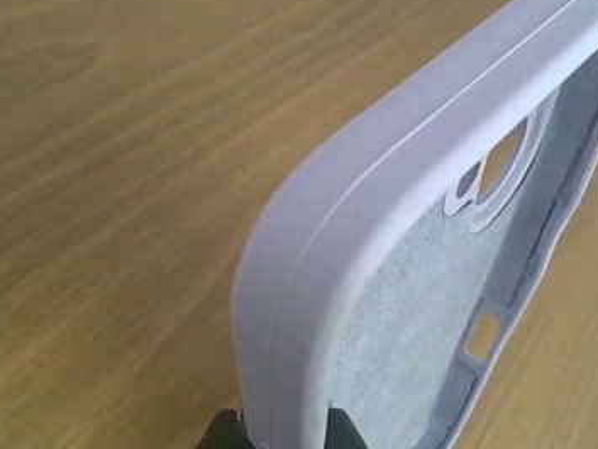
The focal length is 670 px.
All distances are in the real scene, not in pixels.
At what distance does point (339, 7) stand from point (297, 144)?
7.5 centimetres

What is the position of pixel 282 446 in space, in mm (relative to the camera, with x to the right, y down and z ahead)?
(-2, 22, 67)

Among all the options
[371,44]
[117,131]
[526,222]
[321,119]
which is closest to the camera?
[526,222]

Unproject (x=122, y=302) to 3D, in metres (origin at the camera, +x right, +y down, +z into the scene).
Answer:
(-0.046, 0.020, 0.173)

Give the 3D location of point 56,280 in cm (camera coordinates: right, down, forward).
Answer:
(-6.1, 1.4, 16.5)

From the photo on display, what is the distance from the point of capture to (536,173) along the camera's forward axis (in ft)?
0.361

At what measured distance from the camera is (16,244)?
0.530ft

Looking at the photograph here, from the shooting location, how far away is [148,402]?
0.168 metres

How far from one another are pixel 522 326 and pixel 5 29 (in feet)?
0.696

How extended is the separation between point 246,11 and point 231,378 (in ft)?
0.428

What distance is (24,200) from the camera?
0.166 metres

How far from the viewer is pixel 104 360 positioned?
0.165 metres

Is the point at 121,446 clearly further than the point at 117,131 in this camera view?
No

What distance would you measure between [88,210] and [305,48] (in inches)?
4.42

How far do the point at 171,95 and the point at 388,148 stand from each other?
0.157 m

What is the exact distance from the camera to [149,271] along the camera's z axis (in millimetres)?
180

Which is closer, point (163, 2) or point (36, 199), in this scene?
point (36, 199)

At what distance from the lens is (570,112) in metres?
0.105

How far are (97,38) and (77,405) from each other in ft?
0.349

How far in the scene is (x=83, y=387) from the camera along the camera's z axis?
159mm

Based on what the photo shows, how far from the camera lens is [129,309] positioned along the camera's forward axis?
17.3 cm

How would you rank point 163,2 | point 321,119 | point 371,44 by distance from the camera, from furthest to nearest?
point 371,44
point 321,119
point 163,2

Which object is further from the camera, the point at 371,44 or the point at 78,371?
the point at 371,44
